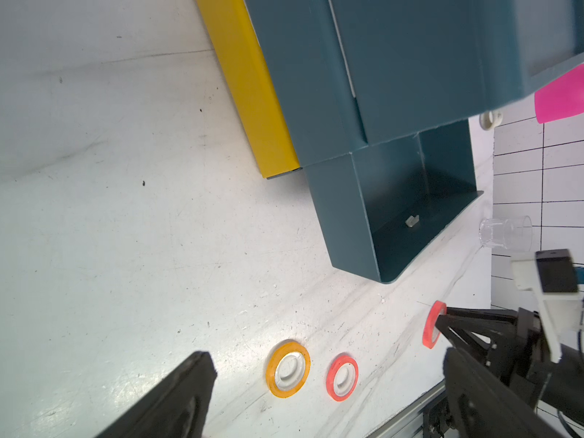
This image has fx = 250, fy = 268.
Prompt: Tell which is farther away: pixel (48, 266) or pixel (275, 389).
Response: Pixel (275, 389).

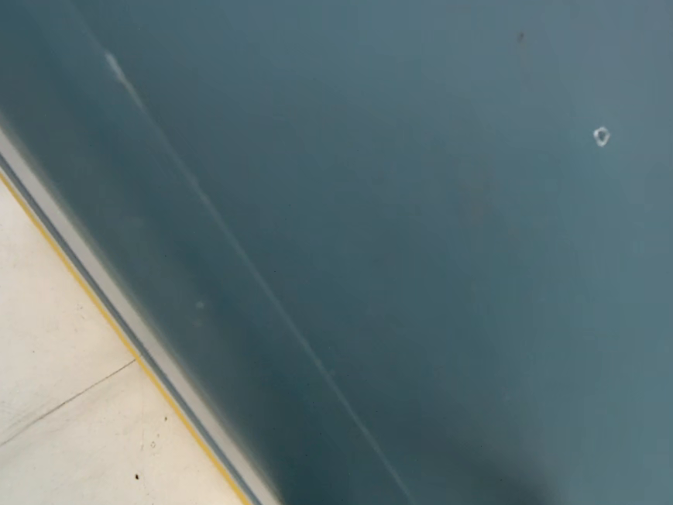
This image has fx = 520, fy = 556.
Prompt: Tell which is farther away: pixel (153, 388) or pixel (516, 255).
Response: Pixel (153, 388).

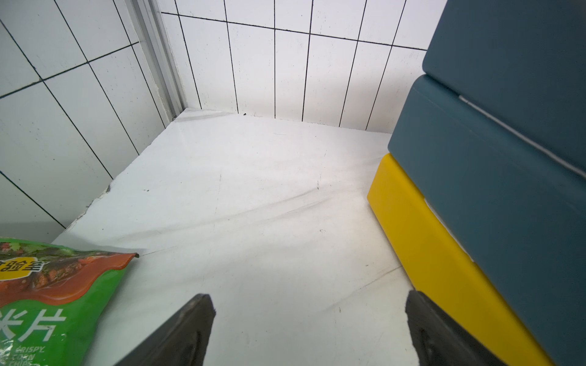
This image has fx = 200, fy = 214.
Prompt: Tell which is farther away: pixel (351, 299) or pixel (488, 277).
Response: Pixel (351, 299).

